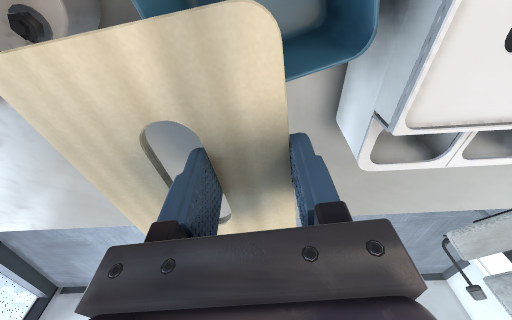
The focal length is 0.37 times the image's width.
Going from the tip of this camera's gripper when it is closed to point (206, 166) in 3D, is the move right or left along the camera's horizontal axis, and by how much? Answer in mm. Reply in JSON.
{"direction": "left", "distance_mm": 26}

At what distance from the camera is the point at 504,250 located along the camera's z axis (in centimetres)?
117.3

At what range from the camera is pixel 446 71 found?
11.8 centimetres

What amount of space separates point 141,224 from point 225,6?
16.3 cm

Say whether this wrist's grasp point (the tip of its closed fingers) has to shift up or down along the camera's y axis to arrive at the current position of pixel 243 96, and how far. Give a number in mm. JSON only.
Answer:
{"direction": "up", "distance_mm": 32}

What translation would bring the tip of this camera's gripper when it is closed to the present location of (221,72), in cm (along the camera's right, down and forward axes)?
(-1.3, -4.0, -4.4)

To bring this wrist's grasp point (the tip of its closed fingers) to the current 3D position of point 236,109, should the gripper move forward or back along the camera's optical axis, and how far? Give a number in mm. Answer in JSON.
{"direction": "back", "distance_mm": 32}

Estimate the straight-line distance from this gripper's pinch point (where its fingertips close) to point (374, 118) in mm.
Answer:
110

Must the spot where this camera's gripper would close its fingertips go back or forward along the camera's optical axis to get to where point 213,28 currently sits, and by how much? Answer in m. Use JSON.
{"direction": "back", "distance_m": 0.054}

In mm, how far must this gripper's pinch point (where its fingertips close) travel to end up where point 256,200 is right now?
30

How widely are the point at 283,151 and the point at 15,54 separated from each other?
0.12m

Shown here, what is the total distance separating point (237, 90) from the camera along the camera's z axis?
9.3cm

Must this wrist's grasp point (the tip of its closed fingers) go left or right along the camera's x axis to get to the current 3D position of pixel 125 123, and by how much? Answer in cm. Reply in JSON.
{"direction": "left", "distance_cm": 6.4}

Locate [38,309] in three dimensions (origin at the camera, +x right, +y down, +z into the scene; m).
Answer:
(-2.741, 1.884, 2.561)

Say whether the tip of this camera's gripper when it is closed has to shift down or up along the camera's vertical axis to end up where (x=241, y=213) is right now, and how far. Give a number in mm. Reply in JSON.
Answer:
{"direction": "down", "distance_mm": 39}

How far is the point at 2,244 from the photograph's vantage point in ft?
6.43

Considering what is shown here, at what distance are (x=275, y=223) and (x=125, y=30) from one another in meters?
0.15

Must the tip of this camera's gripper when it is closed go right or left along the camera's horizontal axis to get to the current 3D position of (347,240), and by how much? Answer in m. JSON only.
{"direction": "right", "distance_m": 0.029}

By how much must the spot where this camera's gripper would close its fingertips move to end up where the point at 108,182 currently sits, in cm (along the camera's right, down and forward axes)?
(-9.3, 1.2, 0.0)

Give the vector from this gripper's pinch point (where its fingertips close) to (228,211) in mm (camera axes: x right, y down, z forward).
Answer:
(-51, 97, 260)
